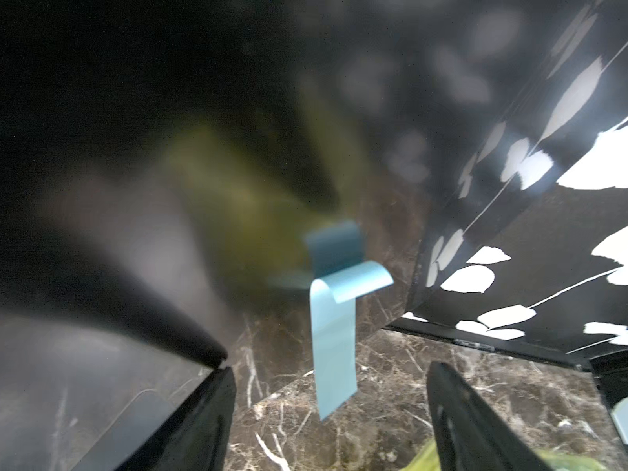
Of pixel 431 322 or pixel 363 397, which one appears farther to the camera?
pixel 431 322

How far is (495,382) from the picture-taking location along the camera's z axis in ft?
1.56

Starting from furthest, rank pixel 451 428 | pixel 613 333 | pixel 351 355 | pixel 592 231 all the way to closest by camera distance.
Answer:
1. pixel 613 333
2. pixel 592 231
3. pixel 351 355
4. pixel 451 428

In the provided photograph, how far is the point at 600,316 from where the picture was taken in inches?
17.19

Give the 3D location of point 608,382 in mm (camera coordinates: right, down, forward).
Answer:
(645, 300, 557)

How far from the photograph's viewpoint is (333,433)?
0.38 metres

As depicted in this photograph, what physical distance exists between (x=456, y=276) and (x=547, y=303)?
17.6 cm

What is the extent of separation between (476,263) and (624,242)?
0.16m

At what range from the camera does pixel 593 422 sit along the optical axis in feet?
1.55

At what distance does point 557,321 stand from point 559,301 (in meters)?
0.08

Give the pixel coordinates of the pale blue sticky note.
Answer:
(333, 350)

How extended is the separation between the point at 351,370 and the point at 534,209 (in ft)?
1.00

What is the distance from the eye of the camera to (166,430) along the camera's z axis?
0.07 meters

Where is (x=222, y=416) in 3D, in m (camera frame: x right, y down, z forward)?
(-0.029, 0.055, 0.088)

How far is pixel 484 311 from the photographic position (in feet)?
1.57

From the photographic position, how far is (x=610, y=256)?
325 millimetres

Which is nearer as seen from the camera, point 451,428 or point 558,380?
point 451,428

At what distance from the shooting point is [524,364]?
509 millimetres
